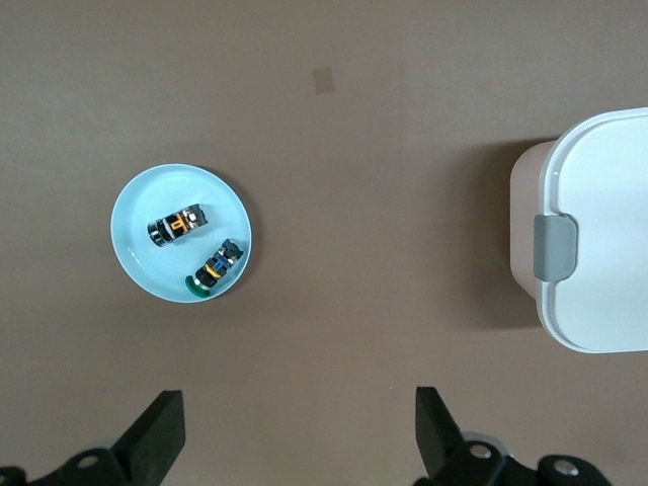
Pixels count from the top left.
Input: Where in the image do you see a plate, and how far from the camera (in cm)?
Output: (142, 263), 53.8 cm
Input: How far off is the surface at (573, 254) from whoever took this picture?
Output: 36.6 cm
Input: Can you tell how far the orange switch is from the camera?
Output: not found
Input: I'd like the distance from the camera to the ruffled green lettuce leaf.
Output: ruffled green lettuce leaf not visible
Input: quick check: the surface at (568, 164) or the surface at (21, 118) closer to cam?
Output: the surface at (568, 164)
